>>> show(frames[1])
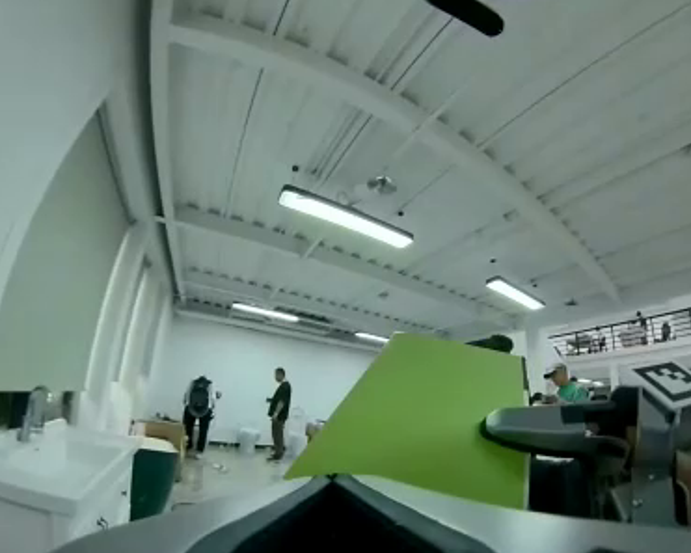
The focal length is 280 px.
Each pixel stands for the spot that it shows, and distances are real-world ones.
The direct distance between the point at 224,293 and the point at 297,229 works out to 2.14m.
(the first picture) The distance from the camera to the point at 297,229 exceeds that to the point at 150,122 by 1.33m.
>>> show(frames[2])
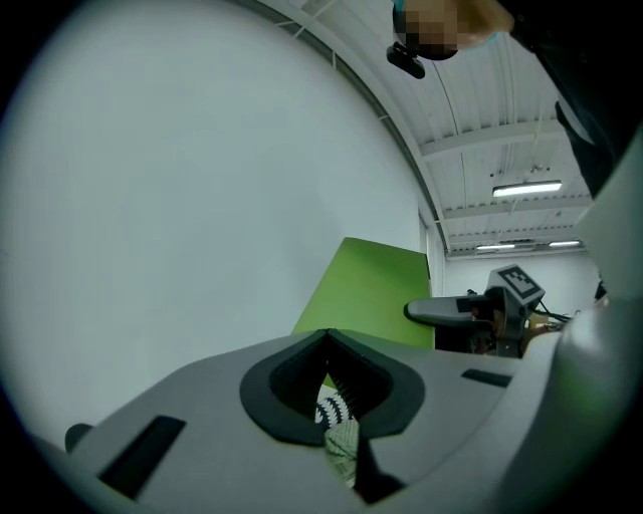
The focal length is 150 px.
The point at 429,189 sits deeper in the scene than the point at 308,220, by 1.39m.
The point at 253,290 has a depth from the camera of 0.36m.
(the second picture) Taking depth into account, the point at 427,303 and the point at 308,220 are 0.42m apart.
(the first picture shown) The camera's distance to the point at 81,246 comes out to 1.42m.
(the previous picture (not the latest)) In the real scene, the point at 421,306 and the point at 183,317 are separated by 4.06m, point to point.
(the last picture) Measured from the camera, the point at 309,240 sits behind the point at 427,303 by 0.35m.
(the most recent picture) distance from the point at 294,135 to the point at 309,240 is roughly 0.40m
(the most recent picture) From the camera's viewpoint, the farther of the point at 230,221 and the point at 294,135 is the point at 294,135.
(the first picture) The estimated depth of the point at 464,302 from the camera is 4.08m.
